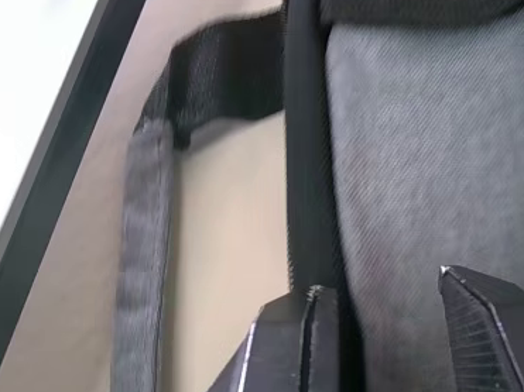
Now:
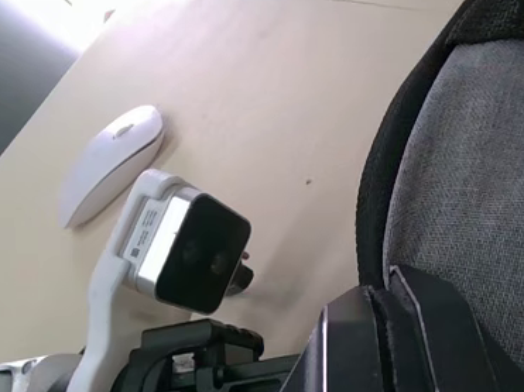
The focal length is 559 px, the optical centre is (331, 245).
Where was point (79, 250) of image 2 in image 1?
out of view
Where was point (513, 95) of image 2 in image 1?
moved
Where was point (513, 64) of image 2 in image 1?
moved
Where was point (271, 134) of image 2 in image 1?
out of view
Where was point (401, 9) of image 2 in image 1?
out of view
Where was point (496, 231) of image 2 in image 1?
moved
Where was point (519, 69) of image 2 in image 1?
moved
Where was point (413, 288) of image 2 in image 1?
on the gripper
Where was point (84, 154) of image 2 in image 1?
out of view
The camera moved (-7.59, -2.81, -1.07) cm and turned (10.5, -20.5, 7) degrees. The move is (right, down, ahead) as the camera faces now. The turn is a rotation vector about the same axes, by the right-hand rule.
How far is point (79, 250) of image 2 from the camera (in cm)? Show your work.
Match in image 1: out of view, so can't triangulate
Depth ≈ 40.5 cm
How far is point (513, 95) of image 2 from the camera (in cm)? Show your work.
Match in image 1: it moved, so can't triangulate
Depth ≈ 12.1 cm
